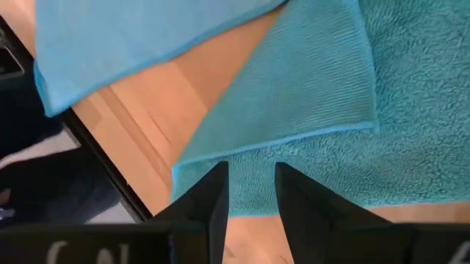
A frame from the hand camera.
distance left right from fingers to the towel seen at (103, 39)? No need to be exact. Say it as you would aloud. left one hundred forty-three millimetres
After going 100 millimetres forward, am I still short of the towel seen at (103, 39)? Write 1 for yes and 0 for no. 1
How far off are the gripper fingertips from the teal cloth seen at (400, 165)? No need to be exact. Say it as you would aloud. one hundred twenty millimetres
vertical offset, wrist-cam image, gripper line to the towel seen at (103, 39)
No need to be exact. Say it as you would aloud. up sixty-one millimetres
